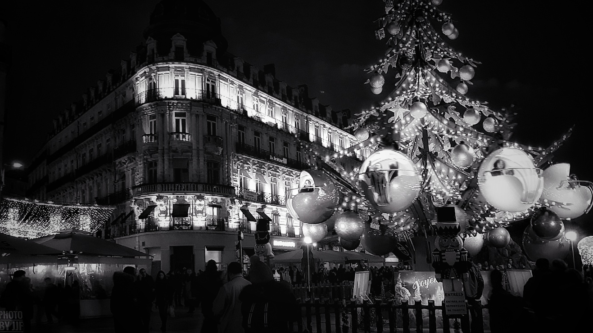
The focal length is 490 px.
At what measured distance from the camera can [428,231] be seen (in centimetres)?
1073

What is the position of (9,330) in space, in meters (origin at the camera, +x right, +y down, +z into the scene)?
(-5.46, 3.12, 9.35)

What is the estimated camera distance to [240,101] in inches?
1529

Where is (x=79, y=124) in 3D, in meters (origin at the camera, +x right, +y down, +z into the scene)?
(-20.27, -3.90, 45.98)

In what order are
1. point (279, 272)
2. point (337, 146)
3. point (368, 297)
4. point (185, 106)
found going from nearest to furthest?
1. point (368, 297)
2. point (279, 272)
3. point (185, 106)
4. point (337, 146)

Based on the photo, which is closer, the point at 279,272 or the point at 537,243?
the point at 537,243

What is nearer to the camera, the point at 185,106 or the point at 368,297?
the point at 368,297

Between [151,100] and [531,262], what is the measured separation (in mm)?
26063

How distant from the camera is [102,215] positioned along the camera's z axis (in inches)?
1124

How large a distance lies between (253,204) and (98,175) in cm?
1337

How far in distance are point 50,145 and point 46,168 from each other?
2659mm

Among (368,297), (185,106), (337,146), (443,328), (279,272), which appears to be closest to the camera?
(443,328)

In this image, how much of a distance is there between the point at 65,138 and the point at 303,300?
40.8 metres

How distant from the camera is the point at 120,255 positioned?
17.2 m

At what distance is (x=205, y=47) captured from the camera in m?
36.0

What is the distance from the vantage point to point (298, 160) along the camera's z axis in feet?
148

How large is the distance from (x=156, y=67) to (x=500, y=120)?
28675 millimetres

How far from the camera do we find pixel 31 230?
2534 cm

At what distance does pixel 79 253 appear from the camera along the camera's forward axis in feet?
51.7

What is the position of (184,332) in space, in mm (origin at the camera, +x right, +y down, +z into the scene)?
(-3156, 4684, 13791)

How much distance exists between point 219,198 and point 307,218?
25835mm

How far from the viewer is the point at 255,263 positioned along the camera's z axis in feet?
19.6

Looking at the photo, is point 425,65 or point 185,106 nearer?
point 425,65
